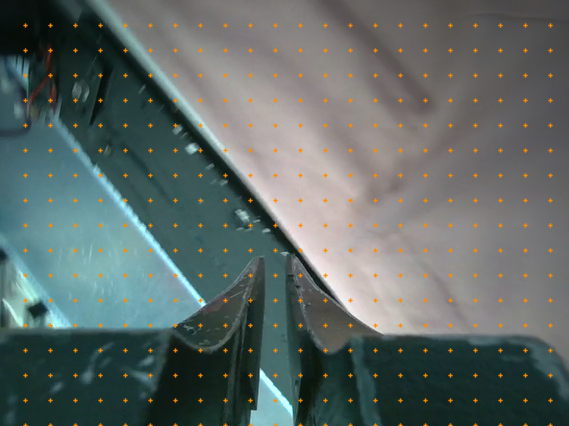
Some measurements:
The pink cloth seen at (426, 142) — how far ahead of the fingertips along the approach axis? Still 6cm.
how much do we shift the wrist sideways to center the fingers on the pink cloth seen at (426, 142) Close to 7cm to the right.
